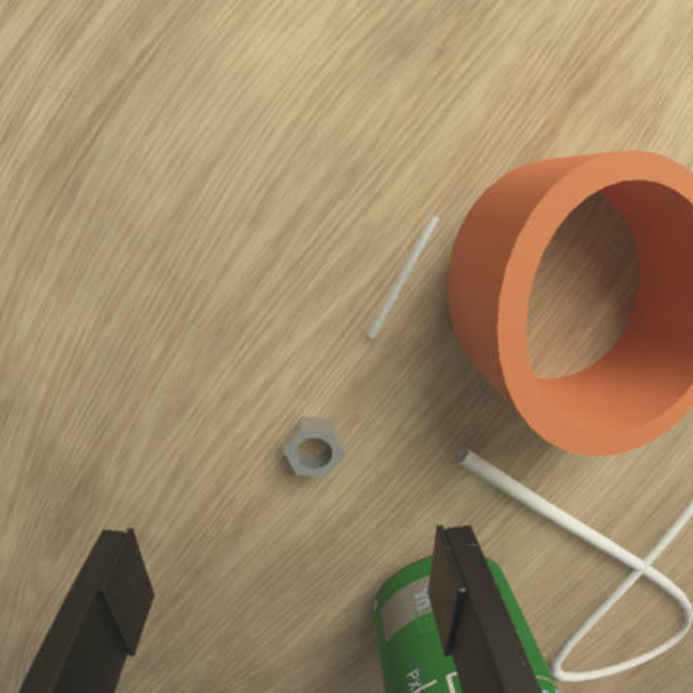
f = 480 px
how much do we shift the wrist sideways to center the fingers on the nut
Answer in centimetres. About 0.7 centimetres to the right, I think.
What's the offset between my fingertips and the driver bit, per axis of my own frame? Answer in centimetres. It's 3.8 centimetres to the right, 5.6 centimetres up and 7.2 centimetres forward.
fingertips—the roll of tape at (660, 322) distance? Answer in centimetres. I'd put it at 15.5 centimetres.
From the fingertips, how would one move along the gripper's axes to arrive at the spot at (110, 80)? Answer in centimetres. Move 6.2 centimetres to the left, 12.8 centimetres up and 7.5 centimetres forward.
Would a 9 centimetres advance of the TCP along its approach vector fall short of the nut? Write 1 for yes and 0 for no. 0
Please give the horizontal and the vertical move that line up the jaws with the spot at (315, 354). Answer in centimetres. Slide 0.8 centimetres to the right and 2.8 centimetres up.
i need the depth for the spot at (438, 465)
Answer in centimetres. Its depth is about 18.3 centimetres.
